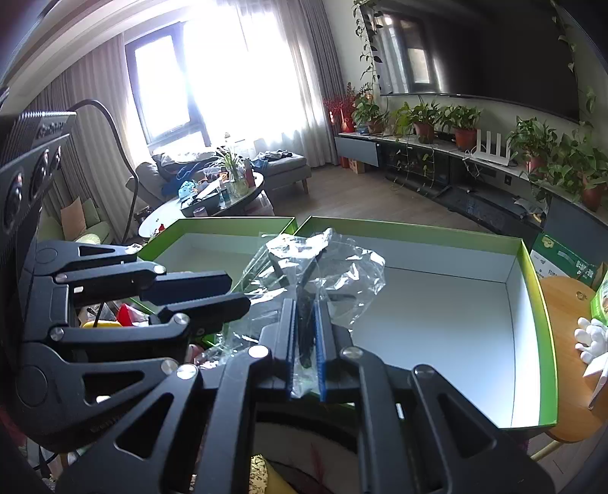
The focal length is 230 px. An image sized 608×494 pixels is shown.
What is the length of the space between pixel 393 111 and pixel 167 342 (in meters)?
2.10

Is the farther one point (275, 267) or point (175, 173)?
point (175, 173)

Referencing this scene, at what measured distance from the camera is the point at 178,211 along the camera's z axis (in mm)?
1080

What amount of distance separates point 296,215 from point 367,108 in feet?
3.60

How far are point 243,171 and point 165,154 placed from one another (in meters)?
0.98

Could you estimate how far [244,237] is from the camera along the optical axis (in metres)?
0.35

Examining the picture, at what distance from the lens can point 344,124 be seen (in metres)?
2.07

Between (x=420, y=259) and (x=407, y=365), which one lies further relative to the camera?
(x=420, y=259)

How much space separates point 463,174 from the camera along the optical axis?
45.23 inches

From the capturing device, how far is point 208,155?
150.3 centimetres

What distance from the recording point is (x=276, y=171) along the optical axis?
174.4 centimetres

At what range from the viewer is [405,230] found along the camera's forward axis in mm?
239

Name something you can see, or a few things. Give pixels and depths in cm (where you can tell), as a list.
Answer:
- cluttered coffee table (212, 197): 92.0 cm
- round wooden table (562, 326)
- bag (342, 266): 13.7 cm

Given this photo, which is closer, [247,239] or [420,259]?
[420,259]

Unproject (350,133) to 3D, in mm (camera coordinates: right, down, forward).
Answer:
(443, -1125, 2081)

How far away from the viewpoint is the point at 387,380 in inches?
2.51

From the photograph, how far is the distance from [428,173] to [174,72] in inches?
101.72

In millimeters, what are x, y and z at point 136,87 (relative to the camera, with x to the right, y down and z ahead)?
(-1757, -1651, 1489)
